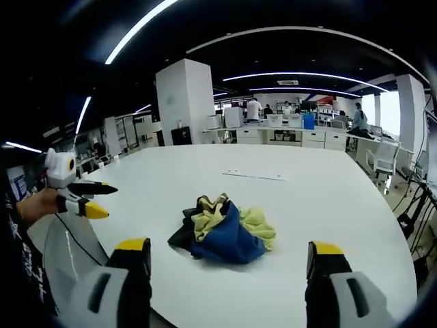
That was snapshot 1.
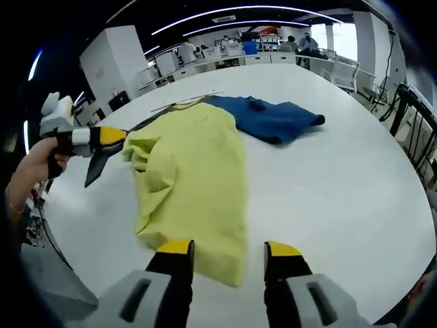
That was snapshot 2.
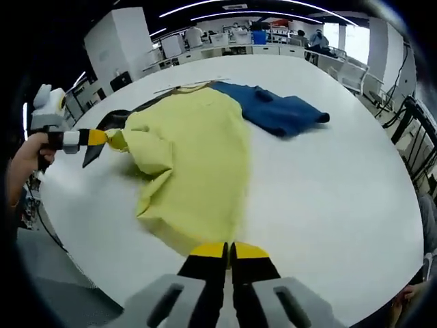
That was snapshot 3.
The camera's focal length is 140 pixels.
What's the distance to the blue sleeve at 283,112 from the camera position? ~0.211 m
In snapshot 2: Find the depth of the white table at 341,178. ~0.138 m
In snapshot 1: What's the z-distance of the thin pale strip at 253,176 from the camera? ~0.610 m
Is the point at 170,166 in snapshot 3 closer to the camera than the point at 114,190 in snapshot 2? Yes
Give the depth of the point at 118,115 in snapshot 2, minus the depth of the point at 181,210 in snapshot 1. 0.284 m
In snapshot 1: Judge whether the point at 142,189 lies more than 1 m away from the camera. No
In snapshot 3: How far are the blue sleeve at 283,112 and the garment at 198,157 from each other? ~0.157 m
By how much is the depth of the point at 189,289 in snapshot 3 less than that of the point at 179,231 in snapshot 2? 0.093 m
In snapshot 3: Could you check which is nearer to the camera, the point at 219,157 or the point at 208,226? The point at 208,226
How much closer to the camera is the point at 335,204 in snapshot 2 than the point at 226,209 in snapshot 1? 0.200 m
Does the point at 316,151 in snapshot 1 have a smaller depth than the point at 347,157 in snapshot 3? No
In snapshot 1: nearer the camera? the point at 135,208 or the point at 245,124 The point at 135,208
